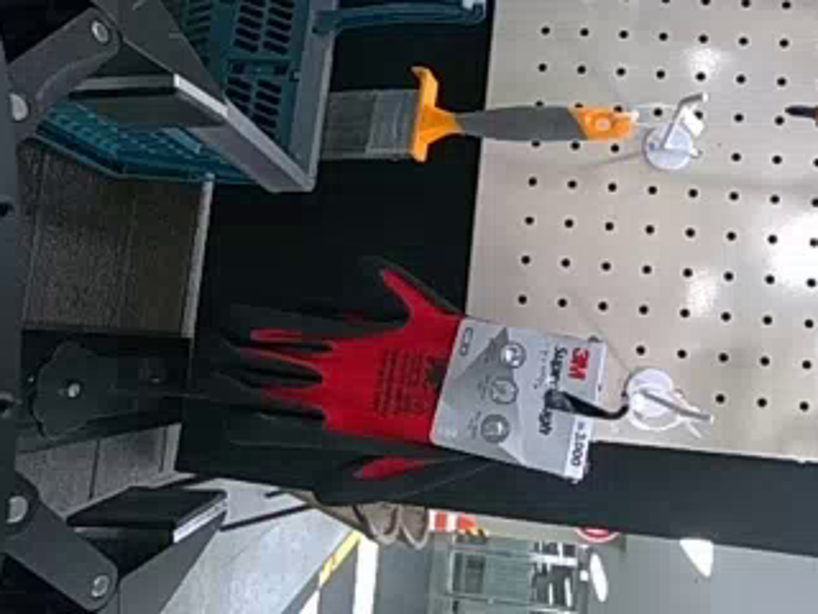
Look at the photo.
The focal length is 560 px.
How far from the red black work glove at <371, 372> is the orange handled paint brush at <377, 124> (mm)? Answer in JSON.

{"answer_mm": 176}

